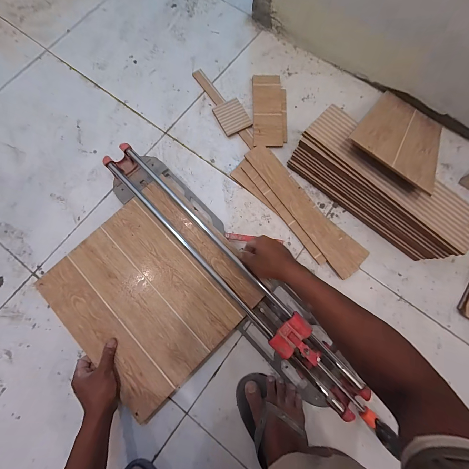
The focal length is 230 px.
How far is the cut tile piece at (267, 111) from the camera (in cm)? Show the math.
Opposite edges: (268, 75), (270, 147)
Actual size ~ 20.4 cm
Size in the image = sqrt((270 - 268)**2 + (147 - 75)**2) = 72 px
Depth = focal length * actual size / size in the image = 230 * 20.4 / 72 = 65.2 cm
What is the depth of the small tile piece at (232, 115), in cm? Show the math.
Opposite edges: (224, 102), (239, 131)
Actual size ~ 9.4 cm
Size in the image = sqrt((239 - 224)**2 + (131 - 102)**2) = 33 px
Depth = focal length * actual size / size in the image = 230 * 9.4 / 33 = 65.5 cm
